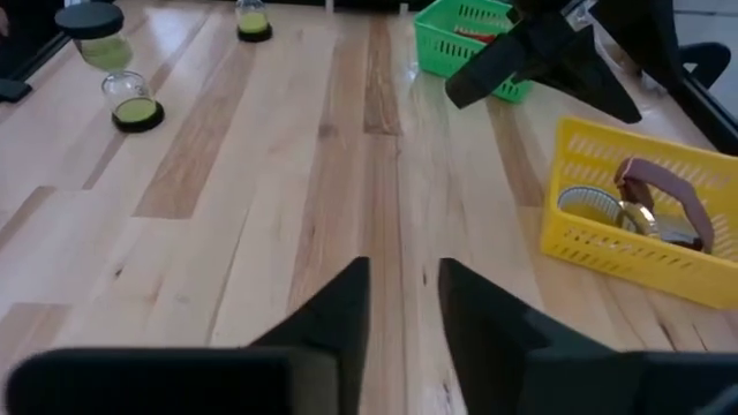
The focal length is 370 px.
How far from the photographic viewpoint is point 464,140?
0.37m

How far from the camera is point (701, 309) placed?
0.26 meters

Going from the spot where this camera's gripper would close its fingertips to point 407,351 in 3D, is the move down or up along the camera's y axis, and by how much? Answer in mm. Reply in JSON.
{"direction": "down", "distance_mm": 69}

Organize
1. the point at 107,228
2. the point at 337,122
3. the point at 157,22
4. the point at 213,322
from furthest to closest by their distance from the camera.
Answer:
the point at 157,22 → the point at 337,122 → the point at 107,228 → the point at 213,322

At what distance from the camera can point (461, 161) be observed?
1.143 ft

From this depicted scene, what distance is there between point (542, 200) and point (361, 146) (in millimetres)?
168

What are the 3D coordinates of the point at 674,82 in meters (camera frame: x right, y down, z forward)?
(0.192, -0.081, 0.234)

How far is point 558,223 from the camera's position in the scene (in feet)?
0.81

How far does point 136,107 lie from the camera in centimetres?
34.9

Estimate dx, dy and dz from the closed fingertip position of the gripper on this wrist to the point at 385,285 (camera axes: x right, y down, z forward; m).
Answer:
(0.001, 0.034, 0.154)

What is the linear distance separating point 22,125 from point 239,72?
0.21 m

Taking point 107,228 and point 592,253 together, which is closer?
point 592,253

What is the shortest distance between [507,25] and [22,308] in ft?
1.73

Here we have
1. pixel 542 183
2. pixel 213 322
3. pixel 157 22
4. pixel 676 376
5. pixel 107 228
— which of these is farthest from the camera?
pixel 157 22

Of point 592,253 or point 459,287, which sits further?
point 592,253

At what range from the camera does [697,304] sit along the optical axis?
10.38 inches

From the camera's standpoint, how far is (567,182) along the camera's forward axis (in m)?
0.33

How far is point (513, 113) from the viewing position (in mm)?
400

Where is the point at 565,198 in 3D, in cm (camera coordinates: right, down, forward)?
(15.8, -0.9, 30.2)

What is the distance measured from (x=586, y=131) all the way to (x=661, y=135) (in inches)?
6.13

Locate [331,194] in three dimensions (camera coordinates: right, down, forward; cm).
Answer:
(-3.2, -1.3, 31.4)

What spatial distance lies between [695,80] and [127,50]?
0.59m

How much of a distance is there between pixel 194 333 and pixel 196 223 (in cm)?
9.0

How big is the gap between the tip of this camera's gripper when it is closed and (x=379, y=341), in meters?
0.14

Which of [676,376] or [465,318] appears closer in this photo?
[676,376]

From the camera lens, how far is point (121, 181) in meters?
0.31

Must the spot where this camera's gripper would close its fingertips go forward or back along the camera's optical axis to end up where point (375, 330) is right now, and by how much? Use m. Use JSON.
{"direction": "forward", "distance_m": 0.133}
